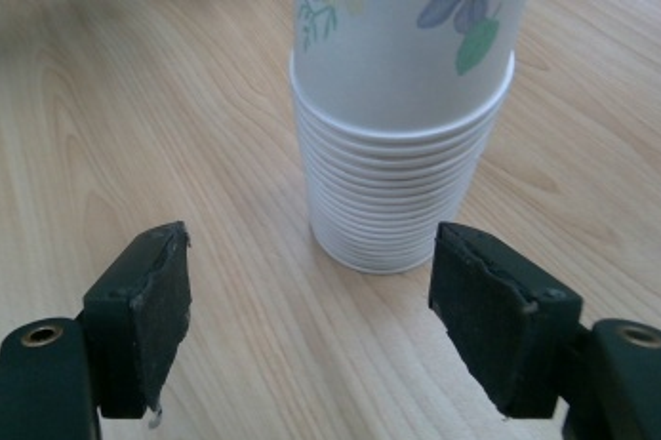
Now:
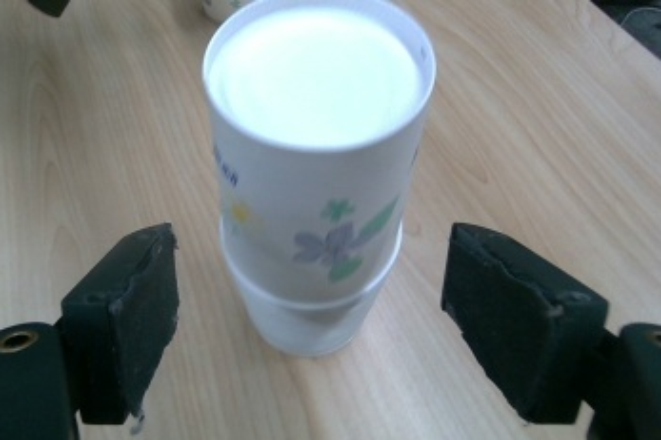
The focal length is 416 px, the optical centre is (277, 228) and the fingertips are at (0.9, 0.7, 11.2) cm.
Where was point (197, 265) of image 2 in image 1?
[247, 204]
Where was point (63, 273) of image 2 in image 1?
[100, 237]
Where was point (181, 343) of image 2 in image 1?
[245, 283]
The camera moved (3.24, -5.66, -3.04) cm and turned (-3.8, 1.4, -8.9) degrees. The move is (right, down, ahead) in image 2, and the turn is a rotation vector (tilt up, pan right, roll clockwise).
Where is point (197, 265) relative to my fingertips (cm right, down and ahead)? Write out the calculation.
Match in image 1: (247, 204)
Lens distortion: small
Without the rotation = (247, 204) rotated by (3.8, -1.4, 8.9) degrees = (243, 171)
Shift in y = 171 - 265 = -94 px
Pixels from centre = 171 - 228 = -57 px
Depth = (focal length * move down - pixels from centre * move ahead) / shift = (416 * (-5.66) - (-57) * (-3.04)) / (-94) = (-2354.56 - 173.28) / (-94) = -2527.84 / (-94) = 26.9 cm
Right of the camera = (x - centre x) * depth / focal length = (197 - 277) * 26.9 / 416 = -5.2 cm
Down from the camera = (y - centre y) * depth / focal length = (265 - 228) * 26.9 / 416 = 2.4 cm
From the fingertips = (right, down, depth) - fingertips = (-5.2, 2.4, 26.9) - (0.9, 0.7, 11.2) = (-6.1, 1.7, 15.7) cm
Would the fingertips close on that exact spot? no
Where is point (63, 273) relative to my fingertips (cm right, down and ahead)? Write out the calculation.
Match in image 1: (100, 237)
Lens distortion: small
Without the rotation = (100, 237) rotated by (3.8, -1.4, 8.9) degrees = (90, 181)
Shift in y = 181 - 273 = -92 px
Pixels from centre = 181 - 228 = -47 px
Depth = (focal length * move down - pixels from centre * move ahead) / shift = (416 * (-5.66) - (-47) * (-3.04)) / (-92) = (-2354.56 - 142.88) / (-92) = -2497.44 / (-92) = 27.1 cm
Right of the camera = (x - centre x) * depth / focal length = (63 - 277) * 27.1 / 416 = -13.9 cm
Down from the camera = (y - centre y) * depth / focal length = (273 - 228) * 27.1 / 416 = 2.9 cm
From the fingertips = (right, down, depth) - fingertips = (-13.9, 2.9, 27.1) - (0.9, 0.7, 11.2) = (-14.8, 2.2, 15.9) cm
Would the fingertips close on that exact spot? no
